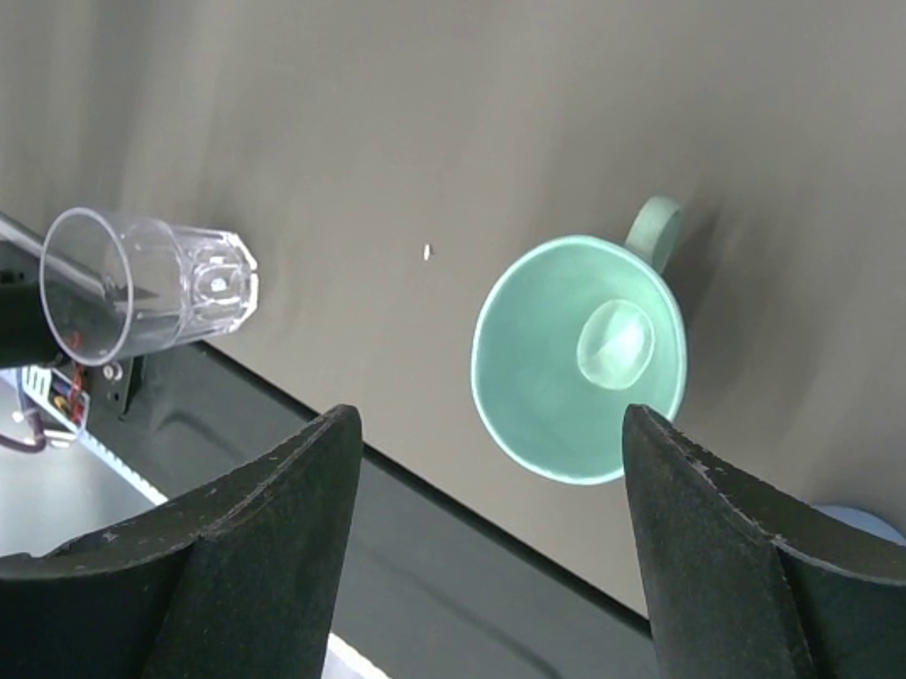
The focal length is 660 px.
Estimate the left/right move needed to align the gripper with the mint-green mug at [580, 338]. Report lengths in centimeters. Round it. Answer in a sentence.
The side offset from the fingertips to the mint-green mug at [580, 338] works out to 4 centimeters to the right.
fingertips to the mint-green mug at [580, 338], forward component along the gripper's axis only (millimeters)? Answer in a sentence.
To be level with the mint-green mug at [580, 338], the gripper must still advance 114 millimeters.
